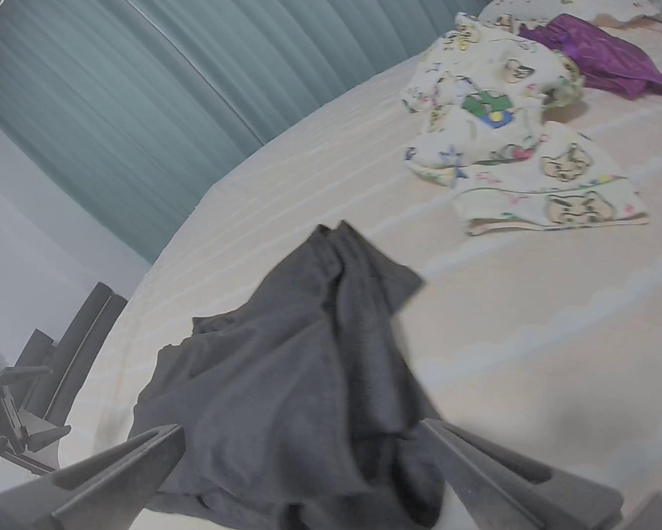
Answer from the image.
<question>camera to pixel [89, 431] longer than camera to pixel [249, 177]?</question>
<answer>no</answer>
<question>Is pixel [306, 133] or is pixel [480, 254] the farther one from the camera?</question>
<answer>pixel [306, 133]</answer>
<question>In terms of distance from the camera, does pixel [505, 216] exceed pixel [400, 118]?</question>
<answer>no</answer>
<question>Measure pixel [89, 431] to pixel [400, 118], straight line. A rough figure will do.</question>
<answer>0.84 m</answer>
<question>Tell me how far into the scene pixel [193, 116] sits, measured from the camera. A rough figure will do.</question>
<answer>1.35 m</answer>
